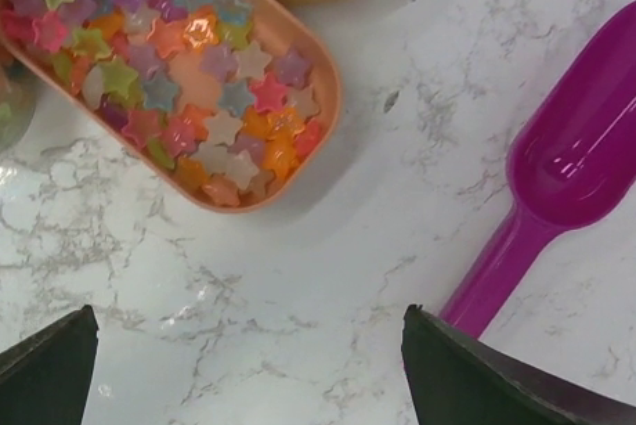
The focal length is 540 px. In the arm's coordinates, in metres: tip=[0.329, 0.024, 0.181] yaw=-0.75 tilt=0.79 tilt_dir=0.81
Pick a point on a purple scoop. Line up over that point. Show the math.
Purple scoop: pixel (618, 103)
Spot straight below the gripper: (245, 268)
Offset right in the picture ~ 0.187 m
Offset up in the picture ~ 0.087 m
Picture right, in the arm's axes = (cos(yaw), sin(yaw)) = (cos(-0.75), sin(-0.75)) = (0.732, -0.682)
Picture up, in the arm's axes = (-sin(yaw), cos(yaw)) = (0.682, 0.732)
Move = offset right * picture right + offset up * picture up = 0.187 * (0.732, -0.682) + 0.087 * (0.682, 0.732) = (0.196, -0.064) m
New position = tip + move = (0.329, 0.024) + (0.196, -0.064) = (0.525, -0.040) m
Length of the move = sqrt(0.196**2 + (-0.064)**2) = 0.206 m
Lined up before moving (within 0.02 m)? 0.206 >= 0.02, so no
